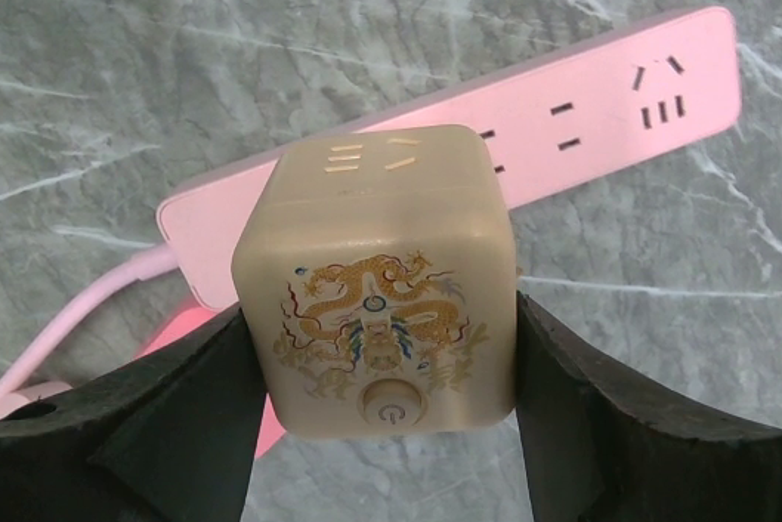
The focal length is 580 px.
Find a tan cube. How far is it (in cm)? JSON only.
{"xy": [374, 269], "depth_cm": 11.2}
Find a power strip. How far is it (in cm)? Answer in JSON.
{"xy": [630, 95], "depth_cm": 19.5}
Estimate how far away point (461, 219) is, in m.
0.111
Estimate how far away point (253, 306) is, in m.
0.116
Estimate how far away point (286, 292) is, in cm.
11.5
